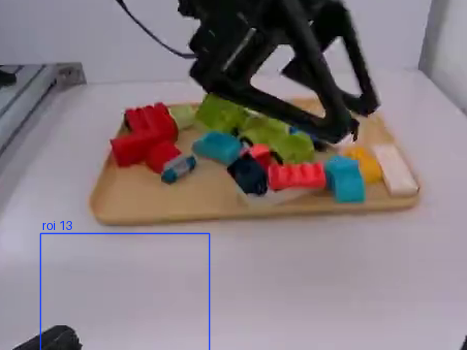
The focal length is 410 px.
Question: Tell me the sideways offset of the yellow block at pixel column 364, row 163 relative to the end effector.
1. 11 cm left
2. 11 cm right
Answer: 2. 11 cm right

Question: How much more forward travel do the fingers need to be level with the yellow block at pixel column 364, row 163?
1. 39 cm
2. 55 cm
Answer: 1. 39 cm

